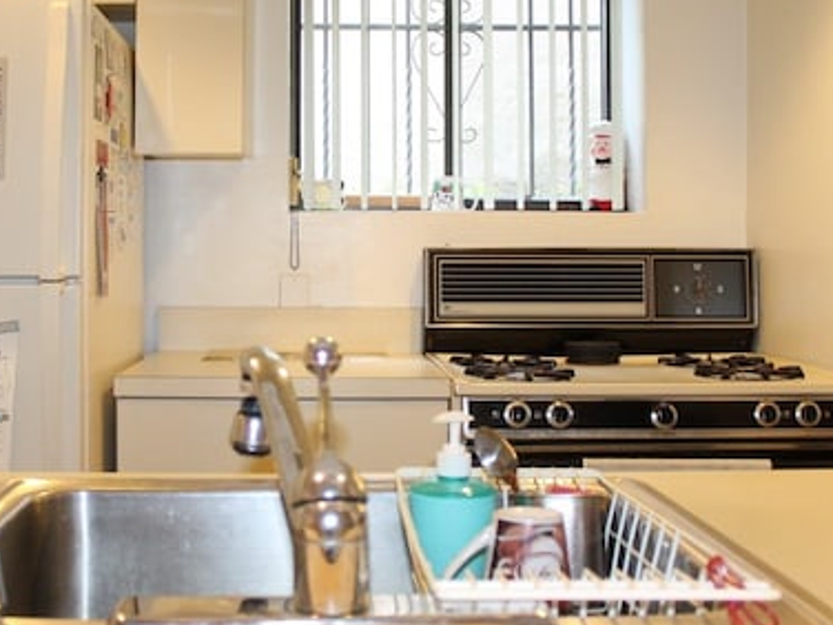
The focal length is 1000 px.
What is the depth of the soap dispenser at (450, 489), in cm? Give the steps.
Edge pixels: (440, 415), (479, 577)
Actual size ≈ 16.1 cm
Size in pixels = √((479 − 440)² + (577 − 415)²) = 167 px
Distance from the camera = focal length × actual size ÷ size in pixels = 1000 × 16.1 ÷ 167 = 96.4 cm
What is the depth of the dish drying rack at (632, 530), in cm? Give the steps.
Edge pixels: (415, 578), (781, 590)
Actual size ≈ 32.7 cm
Size in pixels = √((781 − 415)² + (590 − 578)²) = 366 px
Distance from the camera = focal length × actual size ÷ size in pixels = 1000 × 32.7 ÷ 366 = 89.3 cm
